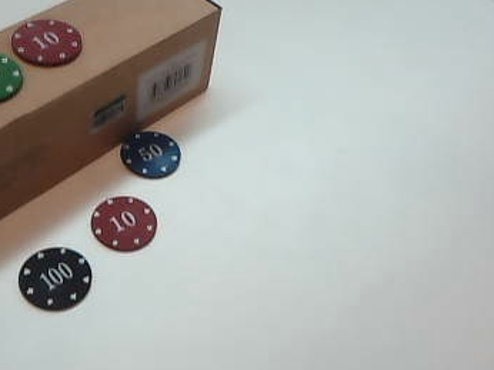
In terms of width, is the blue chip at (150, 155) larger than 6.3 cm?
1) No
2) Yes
1
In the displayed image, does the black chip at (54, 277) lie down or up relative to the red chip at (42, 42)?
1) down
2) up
1
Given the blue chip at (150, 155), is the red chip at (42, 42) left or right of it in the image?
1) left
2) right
1
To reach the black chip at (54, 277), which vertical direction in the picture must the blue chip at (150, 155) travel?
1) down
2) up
1
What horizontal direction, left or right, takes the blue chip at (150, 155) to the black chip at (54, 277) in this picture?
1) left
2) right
1
